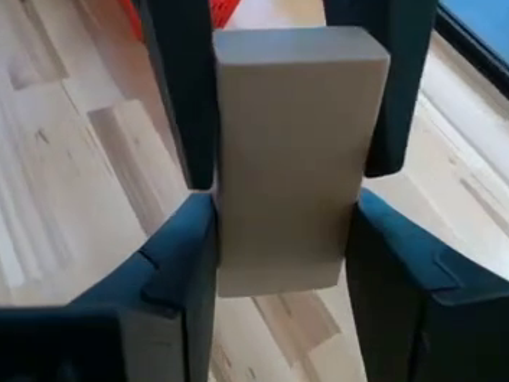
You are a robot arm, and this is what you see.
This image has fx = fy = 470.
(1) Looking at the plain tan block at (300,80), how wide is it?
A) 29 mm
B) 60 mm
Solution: A) 29 mm
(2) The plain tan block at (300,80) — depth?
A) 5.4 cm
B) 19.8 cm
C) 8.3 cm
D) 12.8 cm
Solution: C) 8.3 cm
